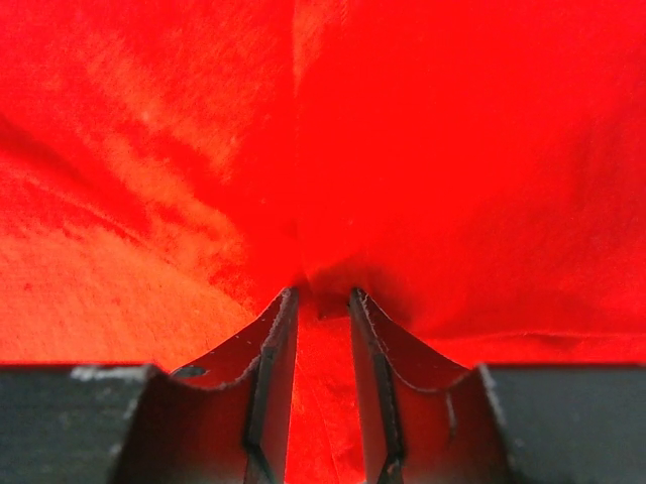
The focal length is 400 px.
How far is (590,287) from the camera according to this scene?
0.145 m

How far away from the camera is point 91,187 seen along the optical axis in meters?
0.137

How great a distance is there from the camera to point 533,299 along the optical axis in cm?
14.8

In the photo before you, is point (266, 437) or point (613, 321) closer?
point (266, 437)

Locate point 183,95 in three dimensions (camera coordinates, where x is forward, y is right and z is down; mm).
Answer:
(123, -45, -48)

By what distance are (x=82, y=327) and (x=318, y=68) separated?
141mm

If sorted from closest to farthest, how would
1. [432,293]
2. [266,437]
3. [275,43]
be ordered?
1. [266,437]
2. [275,43]
3. [432,293]

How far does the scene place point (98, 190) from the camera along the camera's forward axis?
137 mm

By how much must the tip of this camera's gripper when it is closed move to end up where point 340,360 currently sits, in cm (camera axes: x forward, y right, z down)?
(1.7, 0.7, 2.9)

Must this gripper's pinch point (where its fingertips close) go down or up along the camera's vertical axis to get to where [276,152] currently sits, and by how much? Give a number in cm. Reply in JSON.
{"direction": "up", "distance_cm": 5.0}

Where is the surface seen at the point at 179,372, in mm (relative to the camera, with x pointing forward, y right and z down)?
(75, -28, 24)

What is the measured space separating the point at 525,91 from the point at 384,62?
0.044 m

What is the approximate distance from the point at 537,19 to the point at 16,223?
7.30 inches

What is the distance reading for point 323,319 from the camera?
0.515 feet

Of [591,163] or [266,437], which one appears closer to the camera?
[266,437]

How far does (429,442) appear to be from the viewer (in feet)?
0.164

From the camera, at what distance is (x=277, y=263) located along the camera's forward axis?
0.147 metres

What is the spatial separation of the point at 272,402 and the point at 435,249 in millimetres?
85

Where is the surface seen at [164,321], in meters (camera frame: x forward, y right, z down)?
(0.161, -0.067, 0.031)

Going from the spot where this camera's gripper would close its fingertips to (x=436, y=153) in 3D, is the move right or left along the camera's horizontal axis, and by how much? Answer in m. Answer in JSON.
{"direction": "right", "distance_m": 0.037}

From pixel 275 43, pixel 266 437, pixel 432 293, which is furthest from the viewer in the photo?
pixel 432 293

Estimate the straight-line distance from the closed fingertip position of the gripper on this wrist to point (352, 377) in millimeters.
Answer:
44

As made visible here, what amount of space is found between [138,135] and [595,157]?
0.149 metres

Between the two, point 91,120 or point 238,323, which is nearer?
point 91,120

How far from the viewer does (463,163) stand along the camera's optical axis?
0.129 meters

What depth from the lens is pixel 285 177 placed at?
0.134 metres

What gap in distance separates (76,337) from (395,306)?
13.5 centimetres
